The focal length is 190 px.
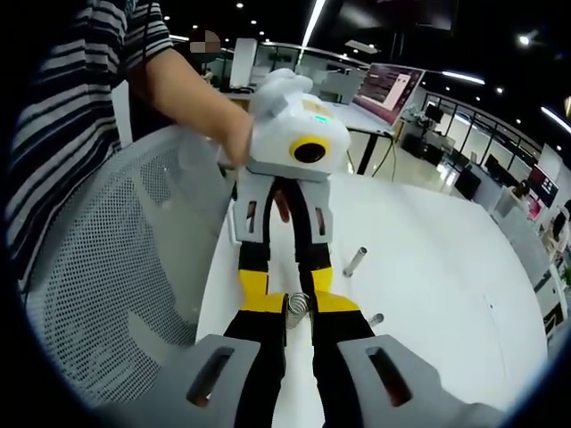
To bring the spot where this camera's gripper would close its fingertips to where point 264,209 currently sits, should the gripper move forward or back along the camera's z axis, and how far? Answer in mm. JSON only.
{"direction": "forward", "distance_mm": 27}

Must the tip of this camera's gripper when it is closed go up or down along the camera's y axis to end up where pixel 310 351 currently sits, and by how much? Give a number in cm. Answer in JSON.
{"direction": "down", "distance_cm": 10.1}

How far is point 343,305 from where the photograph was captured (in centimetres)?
8.7

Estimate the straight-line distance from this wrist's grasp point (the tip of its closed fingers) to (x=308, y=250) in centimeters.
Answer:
4.4

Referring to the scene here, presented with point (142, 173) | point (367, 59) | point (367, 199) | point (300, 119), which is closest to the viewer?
point (300, 119)

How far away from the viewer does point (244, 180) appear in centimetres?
15.1

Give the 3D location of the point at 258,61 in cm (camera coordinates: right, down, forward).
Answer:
(-99.5, -432.0, 408.5)

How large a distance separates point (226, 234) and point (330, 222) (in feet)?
0.63

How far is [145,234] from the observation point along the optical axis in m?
0.18

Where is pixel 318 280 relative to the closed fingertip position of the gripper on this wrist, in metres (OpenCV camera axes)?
(0.018, -0.004, 0.027)

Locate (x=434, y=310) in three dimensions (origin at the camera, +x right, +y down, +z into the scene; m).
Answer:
(0.245, 0.171, 0.224)

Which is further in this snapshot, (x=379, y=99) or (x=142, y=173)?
(x=379, y=99)

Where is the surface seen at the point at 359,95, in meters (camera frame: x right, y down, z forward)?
(0.285, -0.494, 0.660)

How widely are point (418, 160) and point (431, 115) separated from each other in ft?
3.99

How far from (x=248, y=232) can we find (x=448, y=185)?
454.1cm

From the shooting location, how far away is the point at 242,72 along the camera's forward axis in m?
4.01

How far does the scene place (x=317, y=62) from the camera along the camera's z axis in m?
4.02

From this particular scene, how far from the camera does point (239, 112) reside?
0.604 ft

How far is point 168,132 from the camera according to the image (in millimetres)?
217

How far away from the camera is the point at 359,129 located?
483 millimetres

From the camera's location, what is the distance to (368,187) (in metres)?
0.50

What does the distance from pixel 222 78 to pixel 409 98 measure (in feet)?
17.24

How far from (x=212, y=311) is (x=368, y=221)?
0.34 m

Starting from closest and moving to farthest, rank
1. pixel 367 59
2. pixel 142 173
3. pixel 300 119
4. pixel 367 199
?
pixel 300 119 < pixel 142 173 < pixel 367 199 < pixel 367 59

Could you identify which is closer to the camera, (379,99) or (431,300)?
(431,300)

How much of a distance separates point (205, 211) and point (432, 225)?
0.55m

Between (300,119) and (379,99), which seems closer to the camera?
(300,119)
